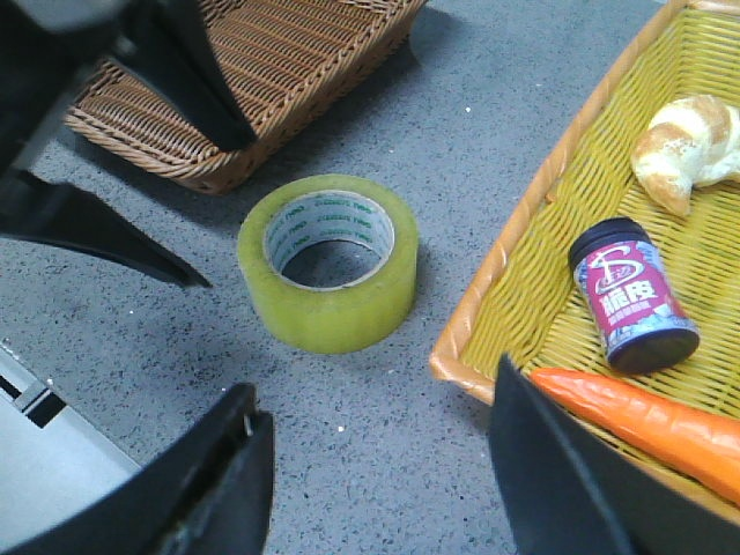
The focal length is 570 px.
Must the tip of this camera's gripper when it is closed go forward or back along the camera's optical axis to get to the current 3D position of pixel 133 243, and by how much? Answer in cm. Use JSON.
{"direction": "forward", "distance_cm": 10.9}

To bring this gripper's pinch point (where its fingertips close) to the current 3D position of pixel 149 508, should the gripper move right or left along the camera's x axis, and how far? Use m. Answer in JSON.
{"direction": "left", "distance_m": 0.030}

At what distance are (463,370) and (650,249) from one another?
0.467 feet

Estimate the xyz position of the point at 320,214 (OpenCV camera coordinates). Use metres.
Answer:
(-0.031, -0.034, 0.387)

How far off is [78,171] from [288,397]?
27.2 cm

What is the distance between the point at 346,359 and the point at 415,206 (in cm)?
13.7

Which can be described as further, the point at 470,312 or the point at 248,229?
the point at 248,229

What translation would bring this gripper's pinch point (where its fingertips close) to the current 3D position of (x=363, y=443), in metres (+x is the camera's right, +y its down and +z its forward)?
(-0.005, 0.067, 0.200)

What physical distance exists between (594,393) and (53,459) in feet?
3.90

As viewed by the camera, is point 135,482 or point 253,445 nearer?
point 135,482

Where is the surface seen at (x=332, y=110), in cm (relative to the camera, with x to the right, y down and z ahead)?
(-3.0, -13.5, 50.0)

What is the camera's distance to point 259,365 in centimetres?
34.9

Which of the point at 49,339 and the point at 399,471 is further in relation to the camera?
the point at 49,339

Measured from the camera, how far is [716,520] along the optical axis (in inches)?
2.56

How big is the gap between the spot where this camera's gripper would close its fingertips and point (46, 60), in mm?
158

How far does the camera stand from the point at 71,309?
0.38 metres

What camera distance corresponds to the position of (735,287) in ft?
1.19

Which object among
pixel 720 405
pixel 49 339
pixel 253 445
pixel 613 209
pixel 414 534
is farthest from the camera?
pixel 613 209

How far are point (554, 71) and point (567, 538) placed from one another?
1.700 ft

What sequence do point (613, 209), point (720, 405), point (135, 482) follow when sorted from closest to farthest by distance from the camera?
point (135, 482), point (720, 405), point (613, 209)

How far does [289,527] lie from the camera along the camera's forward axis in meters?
0.29

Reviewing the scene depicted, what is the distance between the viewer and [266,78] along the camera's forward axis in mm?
512

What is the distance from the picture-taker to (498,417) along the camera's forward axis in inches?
4.24

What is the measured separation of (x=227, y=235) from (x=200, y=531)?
353 mm

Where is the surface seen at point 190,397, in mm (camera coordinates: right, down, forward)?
(-104, 79, 337)

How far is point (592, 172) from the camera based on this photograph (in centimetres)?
38.7

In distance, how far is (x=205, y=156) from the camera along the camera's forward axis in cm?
37.0
